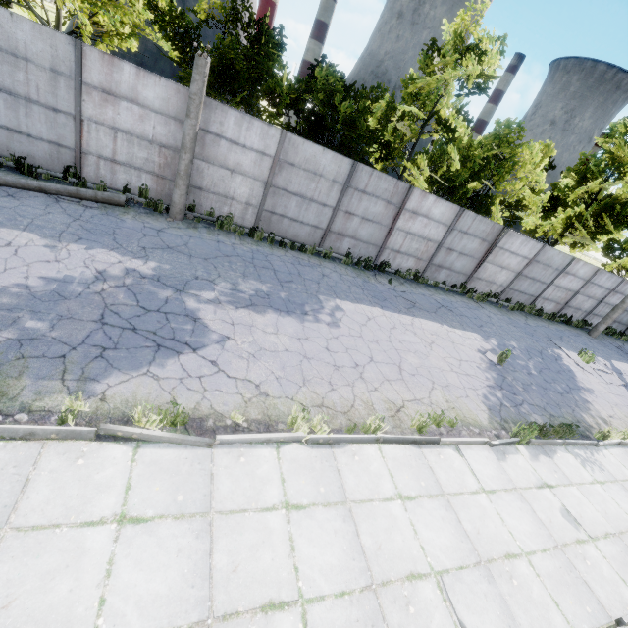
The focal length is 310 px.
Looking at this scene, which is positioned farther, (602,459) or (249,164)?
(249,164)

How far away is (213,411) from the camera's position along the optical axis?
202 inches

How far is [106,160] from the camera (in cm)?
1011

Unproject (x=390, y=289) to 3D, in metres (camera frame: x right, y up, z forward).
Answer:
(3.15, 1.00, 13.00)

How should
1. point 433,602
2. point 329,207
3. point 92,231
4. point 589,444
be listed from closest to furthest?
point 433,602, point 92,231, point 589,444, point 329,207

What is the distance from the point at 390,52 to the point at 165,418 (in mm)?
89585

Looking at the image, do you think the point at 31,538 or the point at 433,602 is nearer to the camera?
the point at 31,538

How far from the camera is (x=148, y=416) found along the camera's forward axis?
172 inches

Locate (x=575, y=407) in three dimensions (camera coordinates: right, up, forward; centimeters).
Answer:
(876, -314, 1052)

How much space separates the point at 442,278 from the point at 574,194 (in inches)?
404

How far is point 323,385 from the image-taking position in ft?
21.9

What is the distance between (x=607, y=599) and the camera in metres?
5.07

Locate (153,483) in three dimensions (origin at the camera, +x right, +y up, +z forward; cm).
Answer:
(-202, -213, 396)

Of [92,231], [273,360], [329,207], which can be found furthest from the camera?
[329,207]

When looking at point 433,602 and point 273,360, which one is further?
point 273,360

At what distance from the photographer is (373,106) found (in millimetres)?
14430

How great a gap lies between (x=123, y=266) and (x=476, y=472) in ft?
29.2

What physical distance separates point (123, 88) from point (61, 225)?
4.66 metres

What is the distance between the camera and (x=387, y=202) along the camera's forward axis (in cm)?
1338

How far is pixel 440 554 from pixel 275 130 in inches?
471

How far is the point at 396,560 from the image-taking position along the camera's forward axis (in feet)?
14.1

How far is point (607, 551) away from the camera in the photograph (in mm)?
5887

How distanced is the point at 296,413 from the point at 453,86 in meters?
14.4
